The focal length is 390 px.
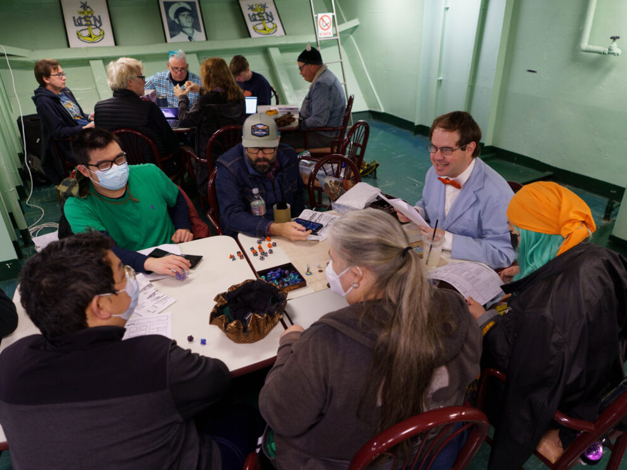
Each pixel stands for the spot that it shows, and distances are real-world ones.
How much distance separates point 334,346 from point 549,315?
0.67 meters

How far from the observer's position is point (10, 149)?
170 inches

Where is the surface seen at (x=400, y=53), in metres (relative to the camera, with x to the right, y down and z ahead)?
(1.37, -2.88, 6.22)

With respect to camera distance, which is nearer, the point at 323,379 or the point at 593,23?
the point at 323,379

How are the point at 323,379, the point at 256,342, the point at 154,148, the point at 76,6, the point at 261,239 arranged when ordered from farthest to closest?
the point at 76,6 > the point at 154,148 > the point at 261,239 > the point at 256,342 > the point at 323,379

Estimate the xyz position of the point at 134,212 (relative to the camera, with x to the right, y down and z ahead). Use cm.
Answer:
(-96, -12, 211)

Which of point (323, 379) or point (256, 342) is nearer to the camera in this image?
point (323, 379)

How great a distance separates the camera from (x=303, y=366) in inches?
37.9

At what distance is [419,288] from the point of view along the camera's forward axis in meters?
0.96

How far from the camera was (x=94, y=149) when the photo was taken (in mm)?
1908

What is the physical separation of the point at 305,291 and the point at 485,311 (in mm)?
709

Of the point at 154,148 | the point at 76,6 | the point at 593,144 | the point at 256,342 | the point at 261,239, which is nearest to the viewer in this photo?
the point at 256,342

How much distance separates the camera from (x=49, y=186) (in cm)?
467

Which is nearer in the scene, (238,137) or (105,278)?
(105,278)

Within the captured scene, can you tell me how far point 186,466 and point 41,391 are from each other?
42 centimetres

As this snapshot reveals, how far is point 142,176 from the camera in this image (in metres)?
2.15

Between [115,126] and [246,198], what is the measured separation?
1.85 m

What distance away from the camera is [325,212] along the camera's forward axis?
89.3 inches

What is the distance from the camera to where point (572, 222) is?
1211 mm

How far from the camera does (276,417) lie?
3.36 feet

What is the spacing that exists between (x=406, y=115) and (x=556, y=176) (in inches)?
106

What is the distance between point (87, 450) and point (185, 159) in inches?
146

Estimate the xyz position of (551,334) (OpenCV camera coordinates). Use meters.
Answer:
(0.69, 0.29, 1.13)
